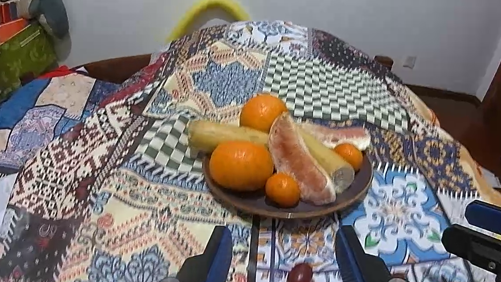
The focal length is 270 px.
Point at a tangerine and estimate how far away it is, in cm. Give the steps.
Location: (239, 165)
Endpoints: (209, 165), (273, 165)
Size in the image = 273 - 209 = 64 px
True size ≈ 6.1 cm
Depth = focal length × true size / size in the image = 270 × 6.1 / 64 = 25.7 cm
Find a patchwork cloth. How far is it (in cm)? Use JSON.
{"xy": [111, 207], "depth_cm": 21.9}
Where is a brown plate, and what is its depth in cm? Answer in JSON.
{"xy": [253, 203], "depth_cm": 25.4}
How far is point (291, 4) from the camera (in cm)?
127.0
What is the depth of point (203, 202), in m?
0.26
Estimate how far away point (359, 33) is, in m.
1.44
